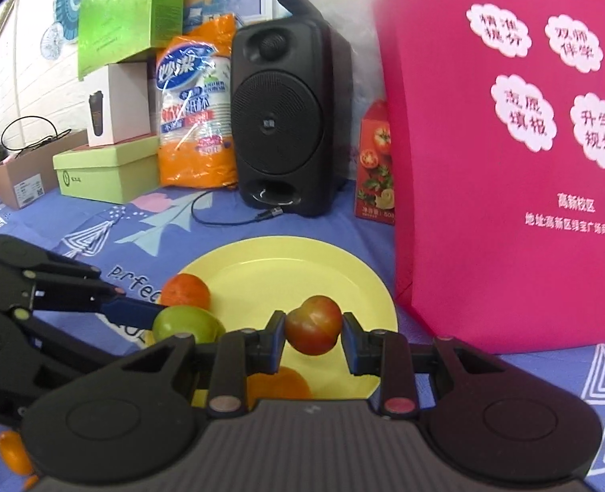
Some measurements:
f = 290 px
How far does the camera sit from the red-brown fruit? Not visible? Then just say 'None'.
4.9 inches.

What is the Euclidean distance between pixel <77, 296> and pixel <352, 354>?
5.9 inches.

